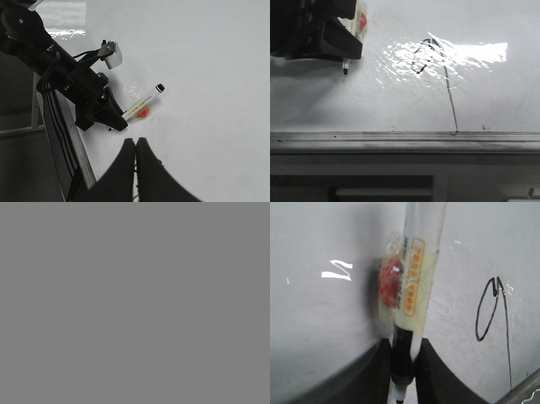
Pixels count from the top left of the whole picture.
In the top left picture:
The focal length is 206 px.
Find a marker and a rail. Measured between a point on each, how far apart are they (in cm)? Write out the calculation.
Marker: at (141, 106), depth ≈ 37.9 cm
Rail: at (80, 160), depth ≈ 39.3 cm
Offset in the image plane ≈ 15.5 cm
Depth offset = 39.3 − 37.9 = 1.4 cm
Distance = √(offset in the image plane² + depth offset²) = √(15.5² + 1.4²) = 15.6 cm
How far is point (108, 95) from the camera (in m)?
0.366
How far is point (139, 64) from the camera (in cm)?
43.7
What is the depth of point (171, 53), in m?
0.414
